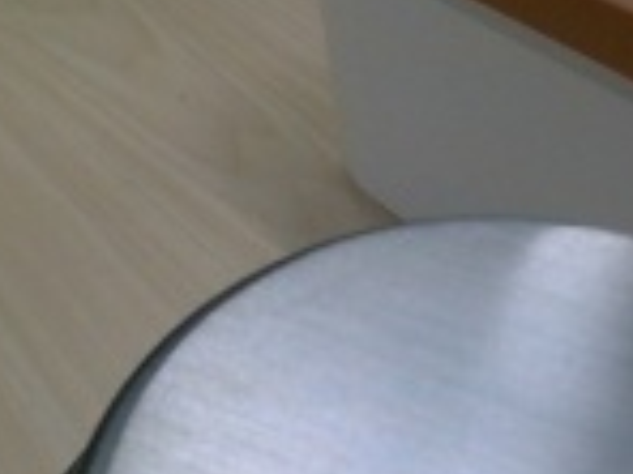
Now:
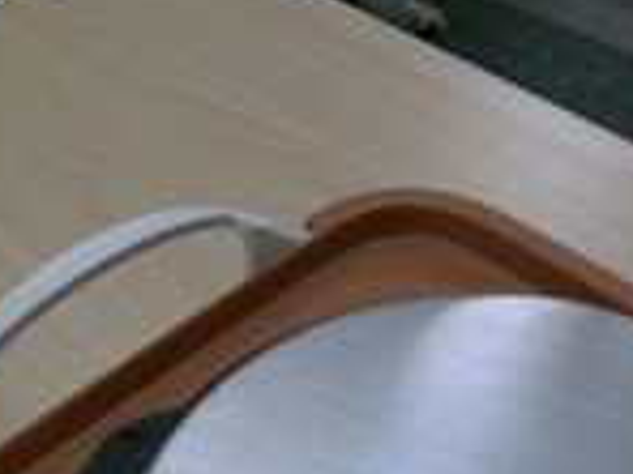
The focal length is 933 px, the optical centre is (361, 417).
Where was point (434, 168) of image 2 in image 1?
out of view
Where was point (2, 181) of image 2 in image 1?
out of view
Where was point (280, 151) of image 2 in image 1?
out of view
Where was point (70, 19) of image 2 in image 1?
out of view
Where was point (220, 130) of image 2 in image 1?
out of view
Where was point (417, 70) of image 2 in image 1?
out of view
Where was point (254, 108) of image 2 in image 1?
out of view
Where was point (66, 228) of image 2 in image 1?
out of view
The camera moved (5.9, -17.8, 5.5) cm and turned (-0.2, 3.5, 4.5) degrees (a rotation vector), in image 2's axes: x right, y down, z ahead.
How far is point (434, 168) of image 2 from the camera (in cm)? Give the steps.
In image 1: out of view, so can't triangulate
Estimated depth ≈ 40.1 cm
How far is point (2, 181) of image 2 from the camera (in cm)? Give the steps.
In image 1: out of view, so can't triangulate
Estimated depth ≈ 40.7 cm
